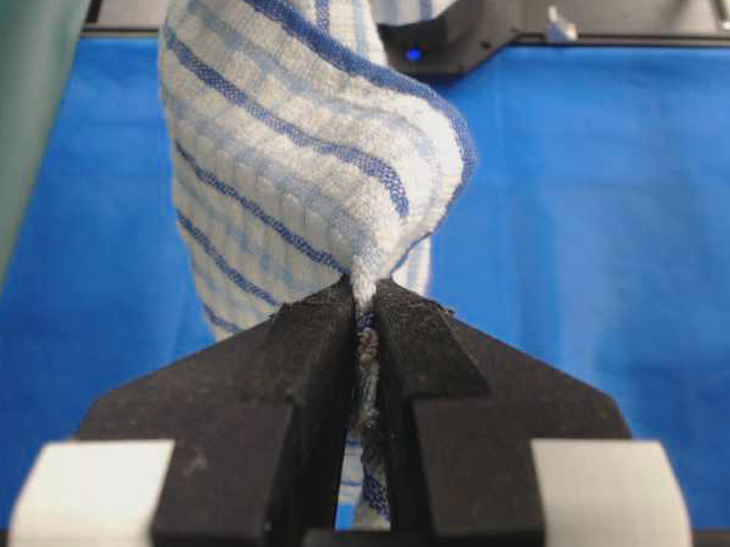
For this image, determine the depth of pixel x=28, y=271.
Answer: 647 mm.
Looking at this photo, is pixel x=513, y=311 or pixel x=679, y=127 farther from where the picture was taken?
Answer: Pixel x=679, y=127.
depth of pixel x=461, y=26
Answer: 751 mm.
